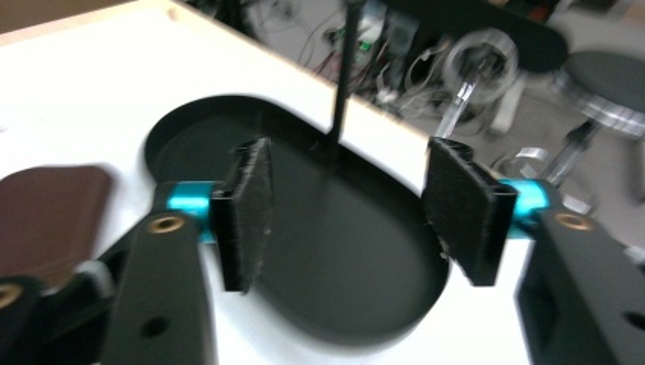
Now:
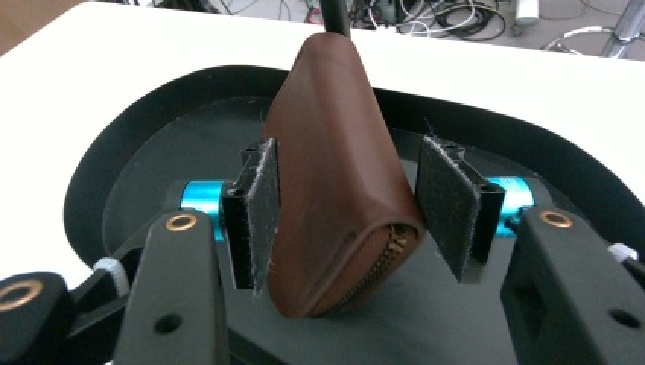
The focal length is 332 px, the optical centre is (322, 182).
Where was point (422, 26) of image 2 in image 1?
[416, 105]
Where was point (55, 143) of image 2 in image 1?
[118, 101]
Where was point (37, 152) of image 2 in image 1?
[103, 103]
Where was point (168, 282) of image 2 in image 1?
on the gripper
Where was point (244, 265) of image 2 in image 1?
on the gripper
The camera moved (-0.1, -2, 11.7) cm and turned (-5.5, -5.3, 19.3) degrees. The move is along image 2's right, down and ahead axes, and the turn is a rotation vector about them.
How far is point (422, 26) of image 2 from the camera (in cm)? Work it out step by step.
In image 1: (416, 105)
Lens distortion: small
With the camera's turn undone = (416, 105) rotated by (5.5, 5.3, -19.3) degrees = (415, 34)
Shift in y = 34 − 26 = 8 px, too small to triangulate
Estimated depth ≈ 134.7 cm
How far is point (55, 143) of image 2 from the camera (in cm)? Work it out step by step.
In image 1: (118, 101)
Lens distortion: small
With the camera's turn undone = (118, 101) rotated by (5.5, 5.3, -19.3) degrees = (135, 138)
Shift in x = 135 − 55 = 80 px
Pixels from centre = 135 − 322 = -187 px
Depth = (focal length × move right − pixels from centre × move ahead) / shift = (332 × (-0.1) − (-187) × 11.7) / 80 = (-33.2 − (-2187.9)) / 80 = 2154.7 / 80 = 26.9 cm
